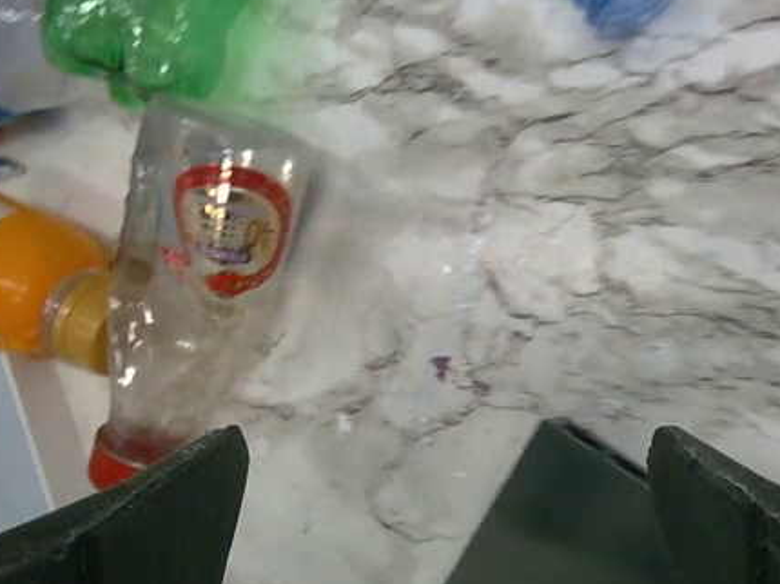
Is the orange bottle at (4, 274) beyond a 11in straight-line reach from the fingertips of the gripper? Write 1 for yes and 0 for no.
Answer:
0
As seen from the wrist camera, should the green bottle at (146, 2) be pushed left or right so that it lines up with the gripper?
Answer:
right
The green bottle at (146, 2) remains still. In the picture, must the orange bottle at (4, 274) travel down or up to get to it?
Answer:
up
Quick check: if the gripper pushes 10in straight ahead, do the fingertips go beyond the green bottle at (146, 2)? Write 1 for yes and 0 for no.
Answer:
1
